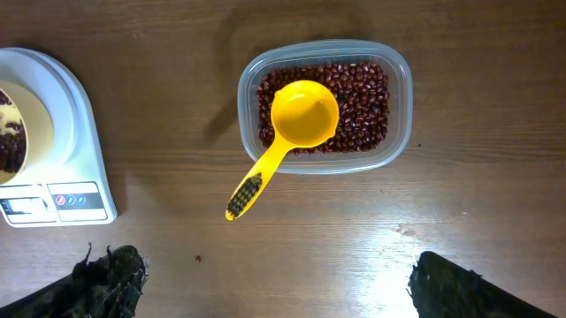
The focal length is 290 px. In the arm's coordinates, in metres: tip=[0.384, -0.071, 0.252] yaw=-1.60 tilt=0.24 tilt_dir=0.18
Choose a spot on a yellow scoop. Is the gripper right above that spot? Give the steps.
Yellow scoop: pixel (305, 114)
Going straight down, the gripper lands at: (292, 154)
Gap right in the image ≈ 0.013 m
Gap up in the image ≈ 0.042 m
Image right, in the arm's axes = (cos(yaw), sin(yaw)) = (cos(-1.60), sin(-1.60)) = (-0.029, -1.000)
Image up, in the arm's axes = (-sin(yaw), cos(yaw)) = (1.000, -0.029)
Move = gap right * image right + gap up * image up = 0.013 * (-0.029, -1.000) + 0.042 * (1.000, -0.029) = (0.042, -0.014) m
New position = tip + move = (0.384, -0.071) + (0.042, -0.014) = (0.426, -0.085) m
Length of the move = sqrt(0.042^2 + (-0.014)^2) = 0.044 m
Lined up (within 0.02 m)? 0.044 >= 0.02, so no
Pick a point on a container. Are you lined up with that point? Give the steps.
Container: pixel (334, 51)
Going straight down, the gripper lands at: (292, 154)
Gap right in the image ≈ 0.037 m
Gap up in the image ≈ 0.098 m
Image right, in the arm's axes = (cos(yaw), sin(yaw)) = (cos(-1.60), sin(-1.60)) = (-0.029, -1.000)
Image up, in the arm's axes = (-sin(yaw), cos(yaw)) = (1.000, -0.029)
Move = gap right * image right + gap up * image up = 0.037 * (-0.029, -1.000) + 0.098 * (1.000, -0.029) = (0.097, -0.040) m
New position = tip + move = (0.384, -0.071) + (0.097, -0.040) = (0.481, -0.111) m
Length of the move = sqrt(0.097^2 + (-0.040)^2) = 0.105 m
Lined up (within 0.02 m)? 0.105 >= 0.02, so no
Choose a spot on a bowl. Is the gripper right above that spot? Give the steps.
Bowl: pixel (28, 110)
Going straight down, the gripper lands at: (292, 154)
Gap right in the image ≈ -0.272 m
Gap up in the image ≈ 0.043 m
Image right, in the arm's axes = (cos(yaw), sin(yaw)) = (cos(-1.60), sin(-1.60)) = (-0.029, -1.000)
Image up, in the arm's axes = (-sin(yaw), cos(yaw)) = (1.000, -0.029)
Move = gap right * image right + gap up * image up = -0.272 * (-0.029, -1.000) + 0.043 * (1.000, -0.029) = (0.051, 0.271) m
New position = tip + move = (0.384, -0.071) + (0.051, 0.271) = (0.435, 0.200) m
Length of the move = sqrt(0.051^2 + 0.271^2) = 0.276 m
Lined up (within 0.02 m)? 0.276 >= 0.02, so no
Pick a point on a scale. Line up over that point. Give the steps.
Scale: pixel (56, 195)
Going straight down, the gripper lands at: (292, 154)
Gap right in the image ≈ -0.302 m
Gap up in the image ≈ -0.066 m
Image right, in the arm's axes = (cos(yaw), sin(yaw)) = (cos(-1.60), sin(-1.60)) = (-0.029, -1.000)
Image up, in the arm's axes = (-sin(yaw), cos(yaw)) = (1.000, -0.029)
Move = gap right * image right + gap up * image up = -0.302 * (-0.029, -1.000) + (-0.066) * (1.000, -0.029) = (-0.057, 0.304) m
New position = tip + move = (0.384, -0.071) + (-0.057, 0.304) = (0.327, 0.233) m
Length of the move = sqrt((-0.057)^2 + 0.304^2) = 0.309 m
Already lined up (within 0.02 m)? 0.309 >= 0.02, so no
